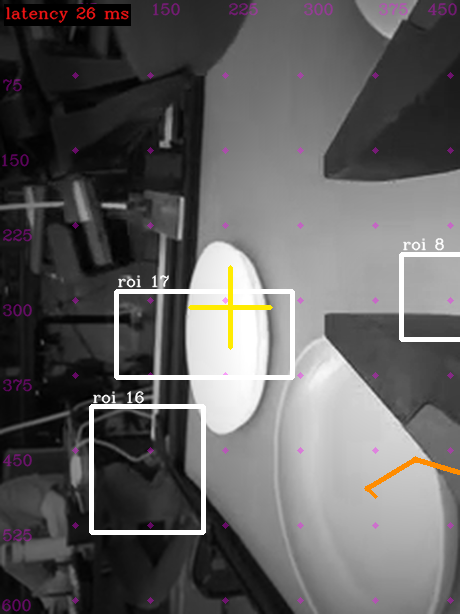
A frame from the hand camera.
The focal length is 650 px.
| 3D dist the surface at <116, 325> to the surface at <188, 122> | 284.5 centimeters |
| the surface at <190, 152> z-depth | 73.8 centimeters |
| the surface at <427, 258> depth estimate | 37.1 centimeters |
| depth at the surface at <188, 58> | 28.9 centimeters |
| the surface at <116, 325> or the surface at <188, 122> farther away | the surface at <116, 325> |
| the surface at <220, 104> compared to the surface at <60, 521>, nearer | the surface at <220, 104> |
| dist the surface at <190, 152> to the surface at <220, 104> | 7.6 centimeters |
